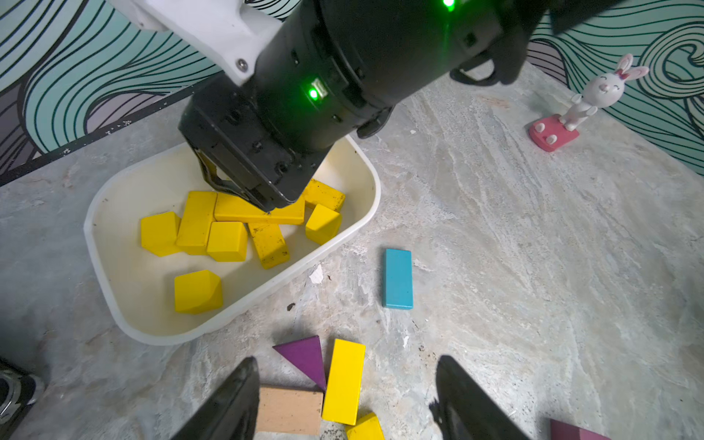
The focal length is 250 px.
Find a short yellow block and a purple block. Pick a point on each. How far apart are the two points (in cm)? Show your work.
Short yellow block: at (323, 223), depth ≈ 26.2 cm
Purple block: at (301, 352), depth ≈ 21.5 cm
Gap in the image plane ≈ 10.5 cm
Depth gap = 26.2 − 21.5 = 4.7 cm
Distance = √(gap in the image plane² + depth gap²) = √(10.5² + 4.7²) = 11.5 cm
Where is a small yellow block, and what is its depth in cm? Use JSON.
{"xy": [196, 288], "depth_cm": 22.4}
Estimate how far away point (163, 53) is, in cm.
34.0
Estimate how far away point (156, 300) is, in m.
0.227
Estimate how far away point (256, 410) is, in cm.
9.1
